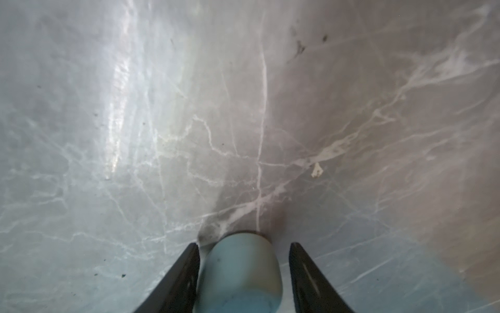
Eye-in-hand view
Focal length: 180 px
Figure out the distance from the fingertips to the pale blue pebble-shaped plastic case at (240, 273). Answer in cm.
1.6cm

